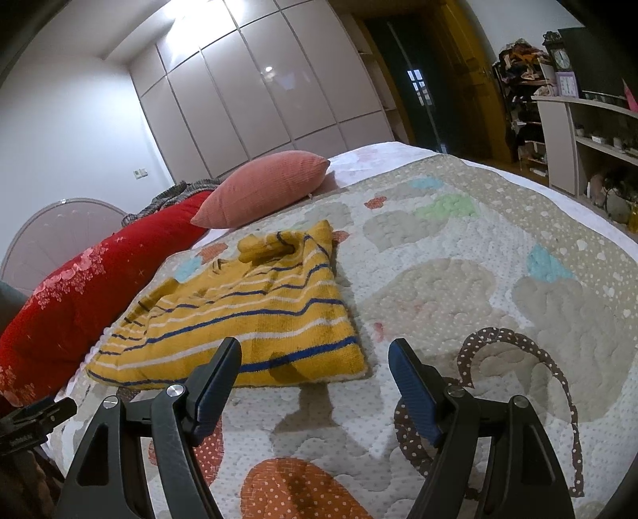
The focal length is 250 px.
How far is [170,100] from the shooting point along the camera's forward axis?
5.407 feet

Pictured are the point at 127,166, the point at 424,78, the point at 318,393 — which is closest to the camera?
the point at 318,393

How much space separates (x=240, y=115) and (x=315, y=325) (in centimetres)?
229.8

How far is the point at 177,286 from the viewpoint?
406mm

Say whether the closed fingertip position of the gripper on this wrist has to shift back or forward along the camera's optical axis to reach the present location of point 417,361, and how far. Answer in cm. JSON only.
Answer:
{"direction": "back", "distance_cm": 3.8}

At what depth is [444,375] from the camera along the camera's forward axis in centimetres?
12.0

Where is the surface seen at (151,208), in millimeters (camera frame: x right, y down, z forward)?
(-821, -334, 1005)

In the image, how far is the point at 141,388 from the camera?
20.7cm

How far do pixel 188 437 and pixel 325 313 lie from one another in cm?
11.5

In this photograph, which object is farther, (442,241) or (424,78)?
(424,78)

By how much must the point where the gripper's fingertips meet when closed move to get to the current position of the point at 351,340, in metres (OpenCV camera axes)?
(0.021, 0.002, 0.010)

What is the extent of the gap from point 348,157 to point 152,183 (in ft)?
6.206

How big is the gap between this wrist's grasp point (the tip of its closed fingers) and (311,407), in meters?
0.048

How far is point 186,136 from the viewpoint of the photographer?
73.90 inches

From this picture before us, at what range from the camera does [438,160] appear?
464 millimetres

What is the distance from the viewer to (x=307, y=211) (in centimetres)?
50.2

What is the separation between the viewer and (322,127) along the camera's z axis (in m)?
1.847

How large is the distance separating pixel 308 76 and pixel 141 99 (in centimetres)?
180.5

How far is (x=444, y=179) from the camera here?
1.201 ft

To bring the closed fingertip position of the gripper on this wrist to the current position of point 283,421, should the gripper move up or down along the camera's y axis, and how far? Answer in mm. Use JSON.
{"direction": "down", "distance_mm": 57}

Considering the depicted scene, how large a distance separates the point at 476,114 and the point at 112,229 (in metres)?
3.516

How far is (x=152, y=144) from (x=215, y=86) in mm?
902

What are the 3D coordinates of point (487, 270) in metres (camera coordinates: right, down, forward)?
(0.144, -0.004, 0.168)

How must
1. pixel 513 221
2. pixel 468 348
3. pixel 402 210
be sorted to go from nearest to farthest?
1. pixel 468 348
2. pixel 513 221
3. pixel 402 210

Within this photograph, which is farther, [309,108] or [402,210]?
[309,108]

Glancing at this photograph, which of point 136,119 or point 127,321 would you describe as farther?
point 136,119

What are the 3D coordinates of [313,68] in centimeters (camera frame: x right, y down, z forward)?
(-0.8, -176.1, 153.7)
